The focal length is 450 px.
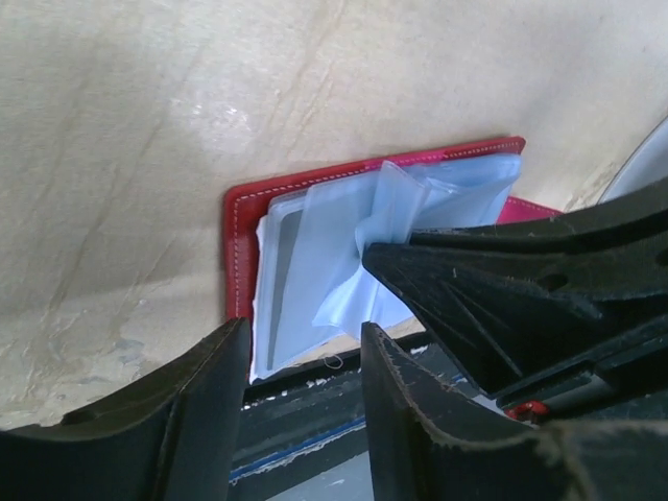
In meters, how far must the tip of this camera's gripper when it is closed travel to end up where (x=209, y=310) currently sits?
0.05

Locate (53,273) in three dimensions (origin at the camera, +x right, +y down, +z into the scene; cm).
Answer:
(-8.1, 0.7, 12.8)

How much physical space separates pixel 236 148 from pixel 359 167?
0.178 feet

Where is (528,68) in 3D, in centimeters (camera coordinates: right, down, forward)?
(8.9, -8.3, 20.6)

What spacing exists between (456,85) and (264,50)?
0.09m

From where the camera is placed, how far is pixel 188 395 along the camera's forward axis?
0.08 m

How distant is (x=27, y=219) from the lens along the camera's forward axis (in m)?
0.12

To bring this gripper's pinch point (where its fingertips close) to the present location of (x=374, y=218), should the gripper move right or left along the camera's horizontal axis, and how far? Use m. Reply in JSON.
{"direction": "right", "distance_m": 0.027}

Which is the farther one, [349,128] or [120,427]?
[349,128]

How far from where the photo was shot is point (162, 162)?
0.13 metres

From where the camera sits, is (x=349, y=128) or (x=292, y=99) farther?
(x=349, y=128)

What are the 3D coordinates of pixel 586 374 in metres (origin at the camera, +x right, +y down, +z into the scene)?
(0.084, 0.041, 0.149)

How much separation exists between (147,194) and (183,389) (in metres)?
0.07

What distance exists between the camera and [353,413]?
12.22 inches

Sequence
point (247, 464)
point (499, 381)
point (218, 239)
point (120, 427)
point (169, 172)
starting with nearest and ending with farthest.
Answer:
point (120, 427) → point (169, 172) → point (218, 239) → point (499, 381) → point (247, 464)

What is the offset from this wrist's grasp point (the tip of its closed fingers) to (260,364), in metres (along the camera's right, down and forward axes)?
(-0.024, 0.027, 0.056)

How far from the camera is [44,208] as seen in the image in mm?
116

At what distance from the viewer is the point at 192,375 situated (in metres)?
0.09

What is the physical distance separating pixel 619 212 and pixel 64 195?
174 millimetres

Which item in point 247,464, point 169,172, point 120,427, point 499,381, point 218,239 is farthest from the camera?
point 247,464

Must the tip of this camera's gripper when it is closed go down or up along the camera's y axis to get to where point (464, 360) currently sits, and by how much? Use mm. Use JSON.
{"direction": "down", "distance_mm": 21}

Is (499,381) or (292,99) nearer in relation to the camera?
(292,99)

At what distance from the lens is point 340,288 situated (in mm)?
209

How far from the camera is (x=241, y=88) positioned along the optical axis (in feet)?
0.42

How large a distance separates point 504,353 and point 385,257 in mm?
60

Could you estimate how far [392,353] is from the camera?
0.11 metres

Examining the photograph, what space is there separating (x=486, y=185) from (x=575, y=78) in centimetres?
7.8
